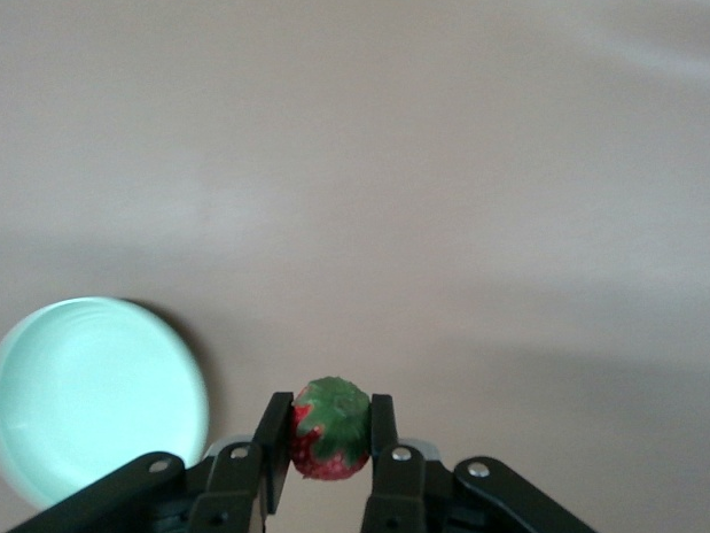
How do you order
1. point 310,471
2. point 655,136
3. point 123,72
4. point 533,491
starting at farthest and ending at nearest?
point 123,72 → point 655,136 → point 310,471 → point 533,491

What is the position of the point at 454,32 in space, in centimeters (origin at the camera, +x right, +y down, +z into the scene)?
(8.5, -19.8, 37.5)

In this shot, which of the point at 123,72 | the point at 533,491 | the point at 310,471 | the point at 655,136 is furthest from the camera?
the point at 123,72

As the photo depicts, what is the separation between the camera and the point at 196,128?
0.397 meters

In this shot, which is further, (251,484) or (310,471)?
(310,471)

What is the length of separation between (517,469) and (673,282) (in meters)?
0.205

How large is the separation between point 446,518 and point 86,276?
41.1cm

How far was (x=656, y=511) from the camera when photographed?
1.215 ft

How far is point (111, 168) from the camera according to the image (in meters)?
0.405

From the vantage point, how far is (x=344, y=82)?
38.5 centimetres

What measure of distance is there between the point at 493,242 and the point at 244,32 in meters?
0.285

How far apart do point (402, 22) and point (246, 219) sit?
0.217 metres

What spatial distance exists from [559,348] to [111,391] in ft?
1.314

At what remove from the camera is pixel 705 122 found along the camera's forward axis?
360mm

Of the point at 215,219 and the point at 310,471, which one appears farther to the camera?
the point at 215,219

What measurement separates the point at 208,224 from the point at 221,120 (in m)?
0.094

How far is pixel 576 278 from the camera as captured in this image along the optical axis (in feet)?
1.218

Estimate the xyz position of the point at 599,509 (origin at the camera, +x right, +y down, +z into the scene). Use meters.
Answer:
(0.209, 0.208, 0.374)

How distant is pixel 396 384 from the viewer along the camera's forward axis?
1.270 feet

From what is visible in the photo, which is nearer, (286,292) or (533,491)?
(533,491)

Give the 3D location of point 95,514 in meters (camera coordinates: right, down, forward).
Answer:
(-0.054, 0.051, 0.092)

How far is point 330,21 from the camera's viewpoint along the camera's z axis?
384 millimetres

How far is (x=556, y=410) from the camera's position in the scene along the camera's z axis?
375 millimetres
